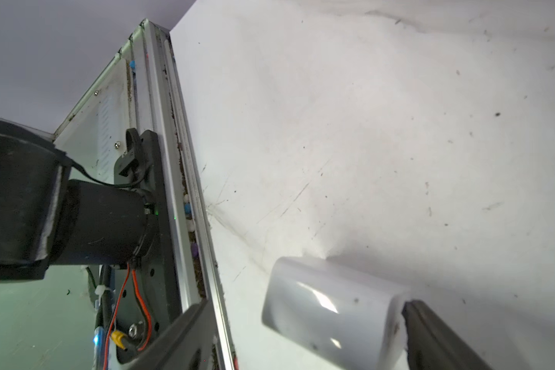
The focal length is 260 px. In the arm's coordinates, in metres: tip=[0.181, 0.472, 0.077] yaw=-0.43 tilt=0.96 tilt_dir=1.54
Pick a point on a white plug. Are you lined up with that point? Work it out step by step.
White plug: at (332, 319)
Spot straight below the gripper: (311, 315)
Gap right in the picture ≈ 0.009 m
Gap up in the picture ≈ 0.000 m
Picture right, in the arm's axes = (cos(yaw), sin(yaw)) = (cos(-0.43), sin(-0.43)) = (0.909, -0.417)
Picture up, in the arm's axes = (-sin(yaw), cos(yaw)) = (0.417, 0.909)
Move = gap right × picture right + gap up × picture up = 0.009 × (0.909, -0.417) + 0.000 × (0.417, 0.909) = (0.008, -0.004) m
Target = tip + move = (0.181, 0.472) + (0.008, -0.004) = (0.189, 0.468) m
Distance to move = √(0.008² + (-0.004)²) = 0.009 m
Lined up (within 0.02 m)? 0.009 < 0.02, so yes
